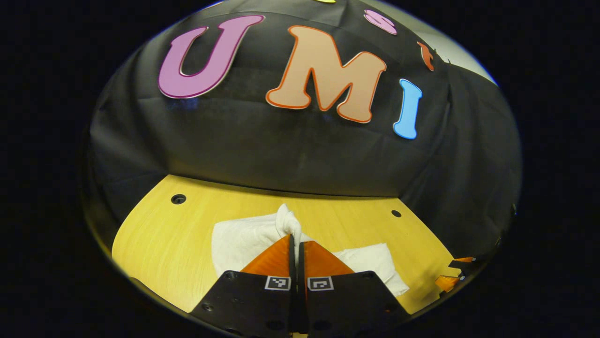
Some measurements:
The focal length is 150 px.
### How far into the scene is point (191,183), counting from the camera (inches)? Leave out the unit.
18

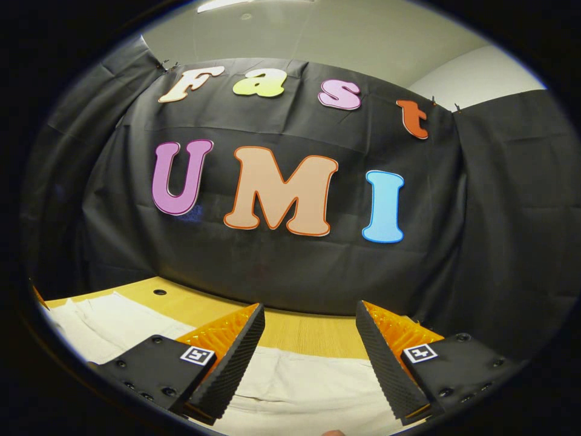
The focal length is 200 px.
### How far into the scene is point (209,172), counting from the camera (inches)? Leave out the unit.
24

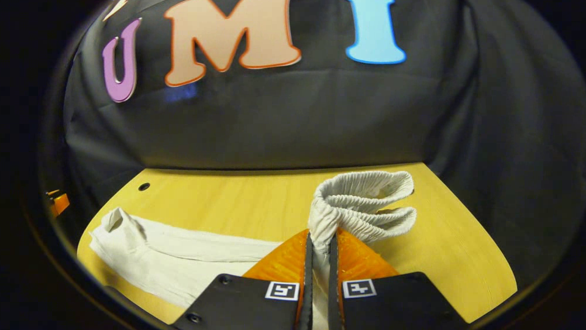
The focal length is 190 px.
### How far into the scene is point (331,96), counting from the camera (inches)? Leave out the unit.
16

